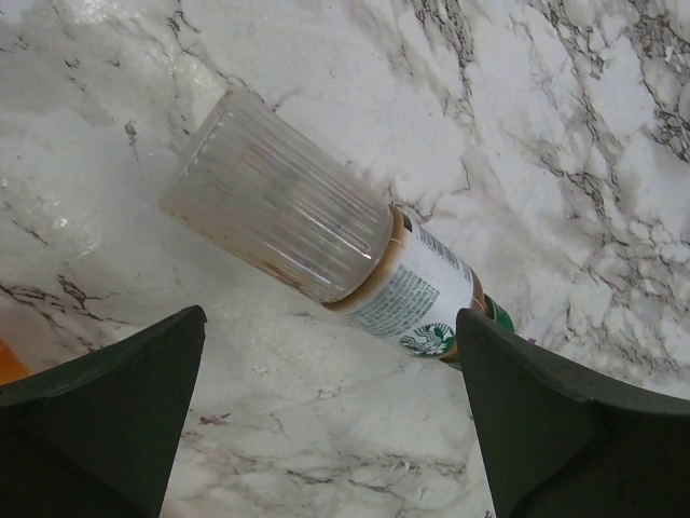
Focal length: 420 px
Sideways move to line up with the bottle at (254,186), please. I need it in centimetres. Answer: 2.9 to the left
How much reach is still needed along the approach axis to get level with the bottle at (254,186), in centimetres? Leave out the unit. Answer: 4.6
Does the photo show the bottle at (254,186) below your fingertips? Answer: no
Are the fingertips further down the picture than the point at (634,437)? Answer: no
